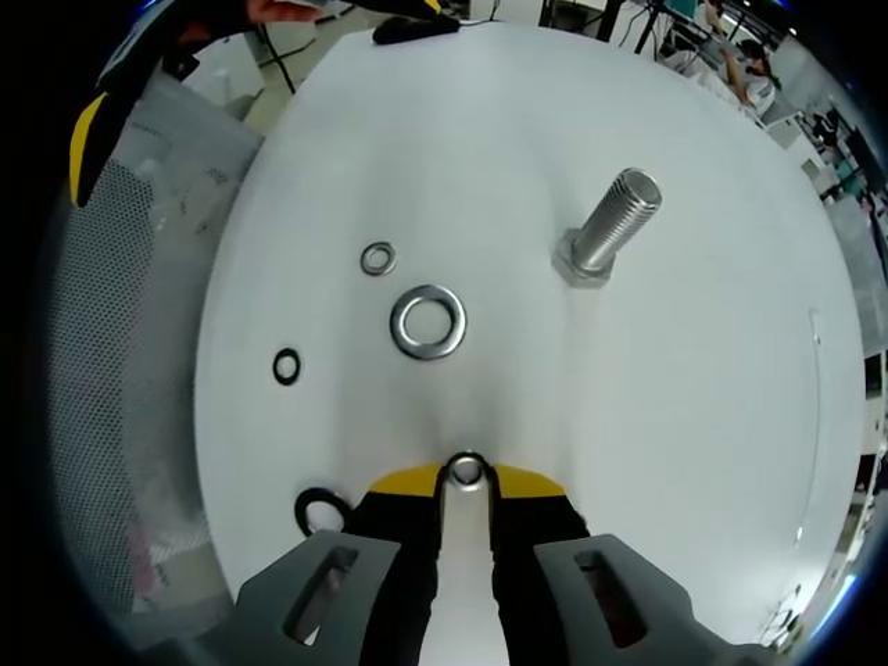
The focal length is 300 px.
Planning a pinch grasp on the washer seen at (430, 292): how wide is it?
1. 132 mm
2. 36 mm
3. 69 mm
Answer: 2.
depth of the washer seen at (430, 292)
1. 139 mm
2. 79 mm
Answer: 1.
